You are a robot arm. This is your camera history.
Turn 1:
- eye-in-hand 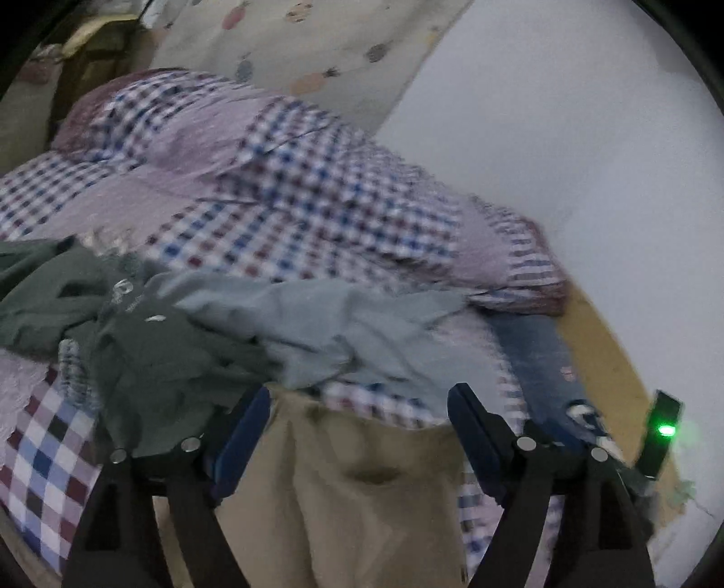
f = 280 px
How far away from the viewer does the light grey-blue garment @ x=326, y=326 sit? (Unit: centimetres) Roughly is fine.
about 40 cm

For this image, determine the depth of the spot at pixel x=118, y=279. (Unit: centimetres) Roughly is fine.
about 21 cm

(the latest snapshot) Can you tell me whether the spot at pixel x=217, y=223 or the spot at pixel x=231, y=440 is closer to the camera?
the spot at pixel x=231, y=440

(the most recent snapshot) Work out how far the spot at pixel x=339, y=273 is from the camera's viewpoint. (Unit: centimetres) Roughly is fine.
about 62 cm

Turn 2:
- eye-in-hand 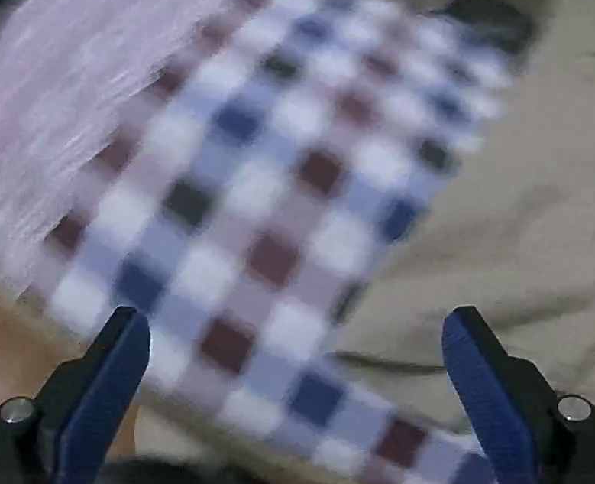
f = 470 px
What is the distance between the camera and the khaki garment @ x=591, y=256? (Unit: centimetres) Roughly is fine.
about 24 cm

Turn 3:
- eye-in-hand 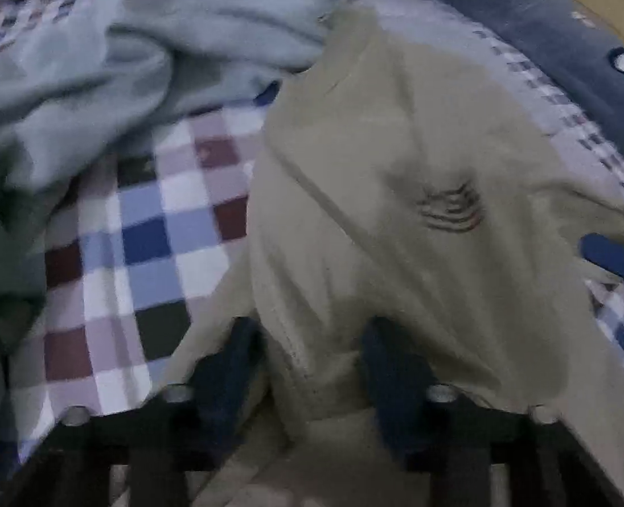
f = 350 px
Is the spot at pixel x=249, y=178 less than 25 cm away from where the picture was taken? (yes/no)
yes

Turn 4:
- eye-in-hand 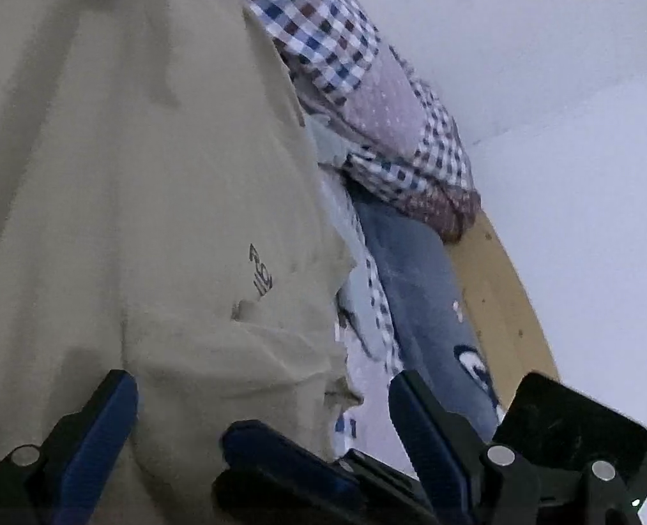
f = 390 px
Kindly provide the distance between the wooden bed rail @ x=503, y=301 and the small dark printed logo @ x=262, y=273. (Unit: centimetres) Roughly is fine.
about 103 cm

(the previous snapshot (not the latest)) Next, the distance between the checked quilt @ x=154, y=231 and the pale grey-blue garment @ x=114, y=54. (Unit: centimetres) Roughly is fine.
about 11 cm

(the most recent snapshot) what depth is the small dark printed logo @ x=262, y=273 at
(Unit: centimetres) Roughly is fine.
about 29 cm

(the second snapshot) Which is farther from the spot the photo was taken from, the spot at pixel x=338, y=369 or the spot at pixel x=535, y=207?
the spot at pixel x=535, y=207

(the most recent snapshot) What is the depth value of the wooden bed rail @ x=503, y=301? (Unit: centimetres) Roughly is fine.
about 112 cm

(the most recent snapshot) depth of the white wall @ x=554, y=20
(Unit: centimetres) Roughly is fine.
about 111 cm

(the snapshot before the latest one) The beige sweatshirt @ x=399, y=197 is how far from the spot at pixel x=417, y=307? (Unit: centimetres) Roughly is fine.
about 7 cm

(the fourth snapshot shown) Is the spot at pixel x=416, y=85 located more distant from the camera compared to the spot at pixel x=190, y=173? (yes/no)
yes

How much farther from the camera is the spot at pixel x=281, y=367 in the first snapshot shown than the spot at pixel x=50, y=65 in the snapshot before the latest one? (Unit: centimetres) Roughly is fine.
20 cm

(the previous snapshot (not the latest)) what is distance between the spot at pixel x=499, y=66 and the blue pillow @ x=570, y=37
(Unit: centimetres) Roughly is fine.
about 25 cm

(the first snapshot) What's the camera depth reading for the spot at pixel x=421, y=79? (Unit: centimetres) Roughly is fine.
about 78 cm

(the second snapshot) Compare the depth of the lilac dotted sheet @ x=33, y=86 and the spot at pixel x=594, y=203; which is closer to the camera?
the lilac dotted sheet @ x=33, y=86

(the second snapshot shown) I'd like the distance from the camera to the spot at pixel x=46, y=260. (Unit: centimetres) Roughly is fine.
about 20 cm

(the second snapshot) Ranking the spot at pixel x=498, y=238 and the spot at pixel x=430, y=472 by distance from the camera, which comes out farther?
the spot at pixel x=498, y=238

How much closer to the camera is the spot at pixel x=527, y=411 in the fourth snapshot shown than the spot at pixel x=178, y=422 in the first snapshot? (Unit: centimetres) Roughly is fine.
5 cm

